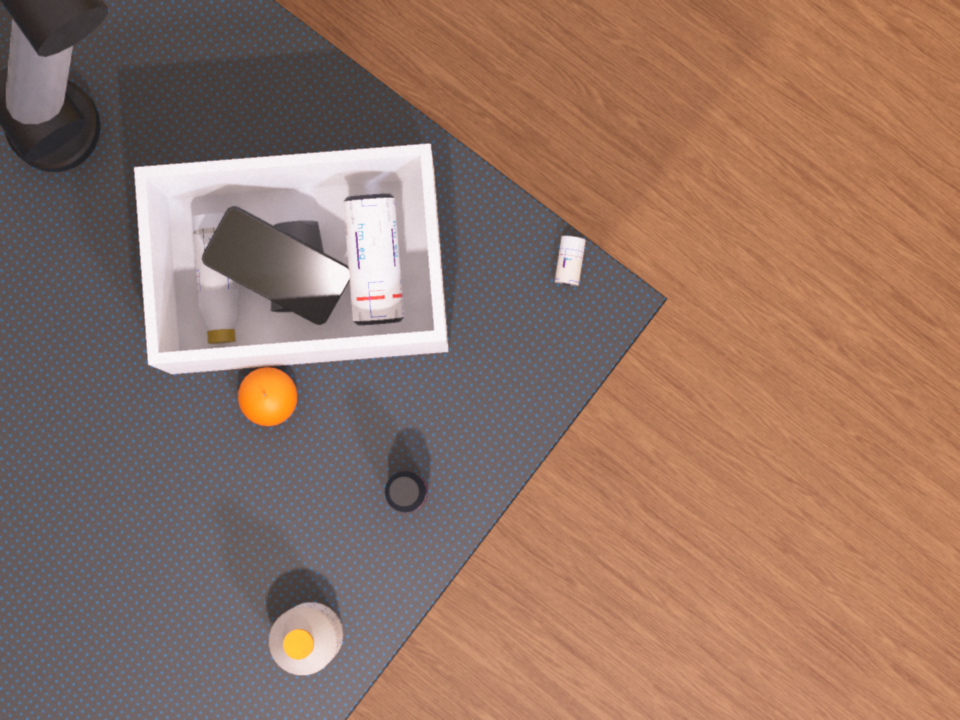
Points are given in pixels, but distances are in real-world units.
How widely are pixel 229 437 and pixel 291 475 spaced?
0.079 m

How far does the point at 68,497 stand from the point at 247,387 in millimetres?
235

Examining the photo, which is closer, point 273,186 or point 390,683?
point 273,186

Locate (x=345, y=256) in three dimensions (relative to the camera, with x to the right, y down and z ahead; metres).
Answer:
(-0.146, -0.112, 2.424)

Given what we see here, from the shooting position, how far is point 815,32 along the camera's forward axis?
3.359 m

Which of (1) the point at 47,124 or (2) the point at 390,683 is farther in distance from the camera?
(2) the point at 390,683

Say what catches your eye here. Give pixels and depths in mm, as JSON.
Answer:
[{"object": "phone", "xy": [276, 265], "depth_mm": 2332}]

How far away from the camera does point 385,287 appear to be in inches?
90.75

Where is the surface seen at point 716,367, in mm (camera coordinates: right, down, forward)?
(352, 11, 3328)

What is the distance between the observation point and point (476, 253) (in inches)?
95.57

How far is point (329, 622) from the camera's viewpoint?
7.483 ft

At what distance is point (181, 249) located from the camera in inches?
95.46

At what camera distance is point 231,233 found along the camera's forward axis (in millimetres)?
2321

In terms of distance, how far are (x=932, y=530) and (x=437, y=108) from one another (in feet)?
3.173

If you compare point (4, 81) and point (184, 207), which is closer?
point (4, 81)

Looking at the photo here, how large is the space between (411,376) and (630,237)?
98.9 centimetres

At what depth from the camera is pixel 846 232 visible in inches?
131.50

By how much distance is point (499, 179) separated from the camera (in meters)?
2.432
